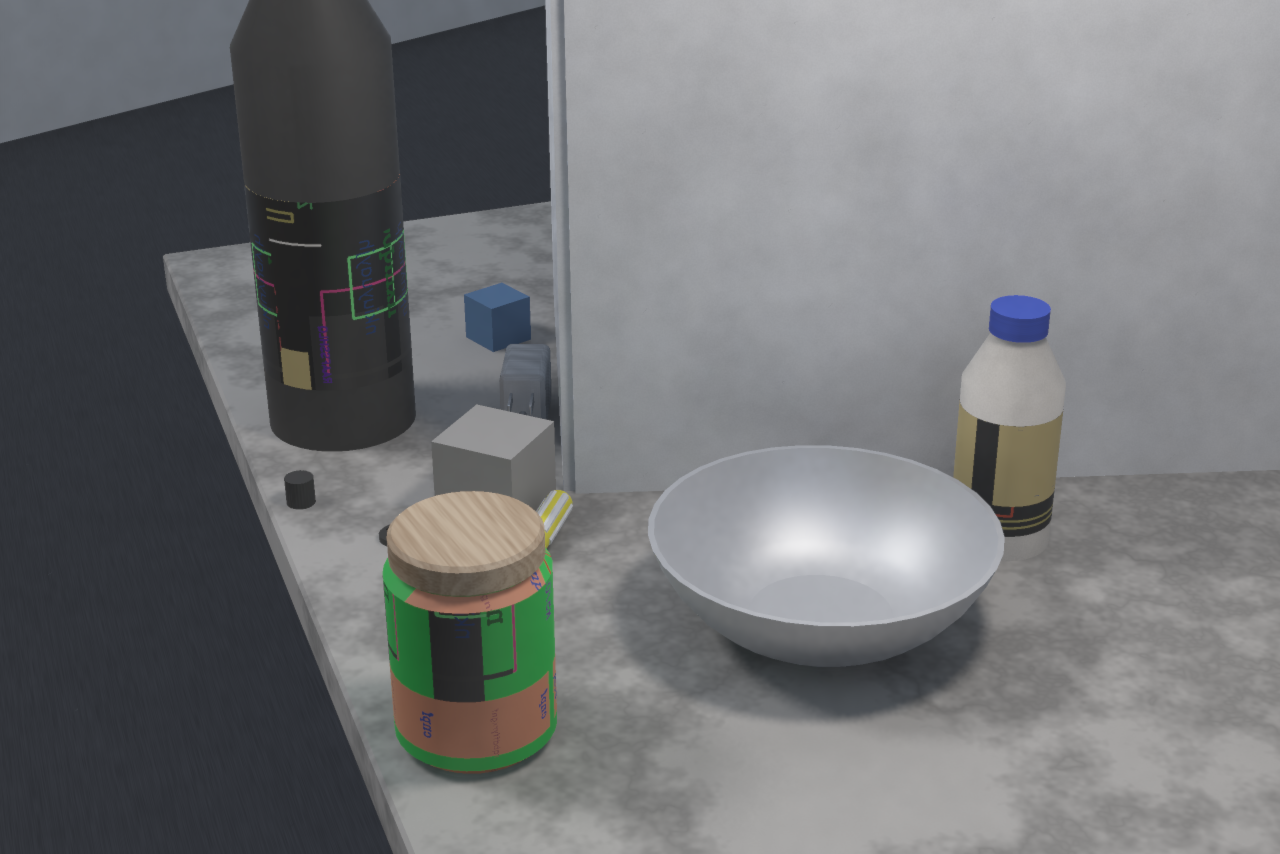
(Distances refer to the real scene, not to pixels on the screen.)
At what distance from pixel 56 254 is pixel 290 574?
7.273ft

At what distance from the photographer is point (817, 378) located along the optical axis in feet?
3.413

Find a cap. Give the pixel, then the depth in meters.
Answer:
[299, 489], 1.044 meters

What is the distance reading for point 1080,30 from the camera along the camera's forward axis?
3.145 feet

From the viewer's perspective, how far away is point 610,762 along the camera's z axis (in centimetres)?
84.7

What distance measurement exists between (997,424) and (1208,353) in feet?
0.533

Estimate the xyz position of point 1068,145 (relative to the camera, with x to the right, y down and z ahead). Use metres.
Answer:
(0.223, -0.147, 0.987)

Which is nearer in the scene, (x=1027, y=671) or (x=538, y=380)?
(x=1027, y=671)

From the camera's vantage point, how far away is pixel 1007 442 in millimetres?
966

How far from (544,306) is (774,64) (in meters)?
0.378

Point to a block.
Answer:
[496,455]

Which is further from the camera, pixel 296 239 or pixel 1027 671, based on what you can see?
pixel 296 239

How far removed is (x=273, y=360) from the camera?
1099mm

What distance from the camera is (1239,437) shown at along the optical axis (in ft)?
3.523

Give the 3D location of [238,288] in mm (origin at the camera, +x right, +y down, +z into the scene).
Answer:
(-282, -97, 1327)

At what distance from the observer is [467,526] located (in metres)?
0.819

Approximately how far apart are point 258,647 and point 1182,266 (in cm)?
129.2

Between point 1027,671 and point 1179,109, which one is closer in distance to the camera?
point 1027,671

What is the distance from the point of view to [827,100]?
968 mm
